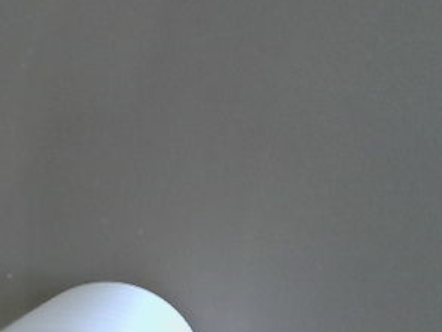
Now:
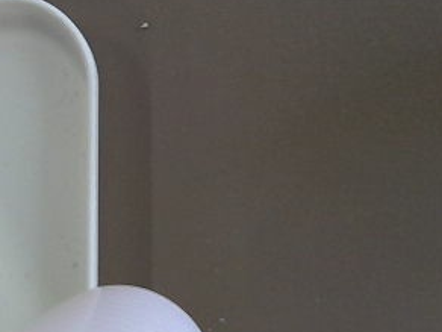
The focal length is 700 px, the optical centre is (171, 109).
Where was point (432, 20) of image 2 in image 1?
out of view
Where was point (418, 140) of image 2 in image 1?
out of view
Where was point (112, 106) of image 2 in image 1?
out of view
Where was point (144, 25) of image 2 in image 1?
out of view
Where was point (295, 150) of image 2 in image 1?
out of view
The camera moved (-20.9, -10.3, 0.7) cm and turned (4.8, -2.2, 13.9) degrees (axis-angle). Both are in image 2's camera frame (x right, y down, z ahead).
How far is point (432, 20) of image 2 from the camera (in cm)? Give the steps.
Same point in image 1: out of view, so can't triangulate
Depth ≈ 23.7 cm
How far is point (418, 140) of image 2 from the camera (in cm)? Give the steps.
Same point in image 1: out of view, so can't triangulate
Depth ≈ 23.7 cm
